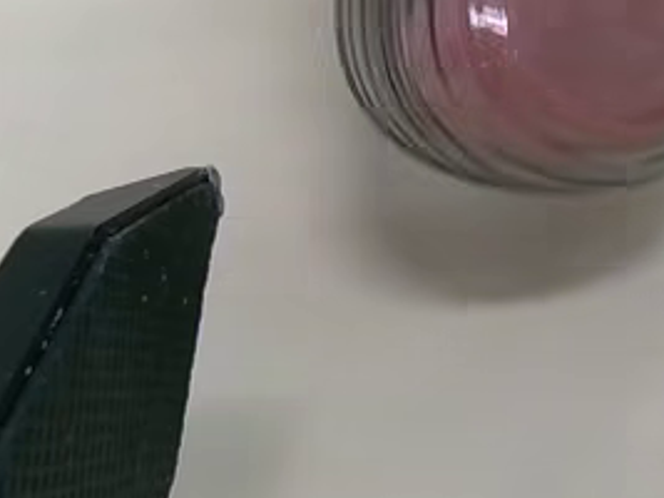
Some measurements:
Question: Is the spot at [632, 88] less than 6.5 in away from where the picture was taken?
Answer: yes

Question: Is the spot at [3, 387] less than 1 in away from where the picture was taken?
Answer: no

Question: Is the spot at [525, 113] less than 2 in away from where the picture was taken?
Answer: no

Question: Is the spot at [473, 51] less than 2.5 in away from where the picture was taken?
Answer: no

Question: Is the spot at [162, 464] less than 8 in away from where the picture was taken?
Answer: yes

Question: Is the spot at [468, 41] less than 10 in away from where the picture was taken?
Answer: yes

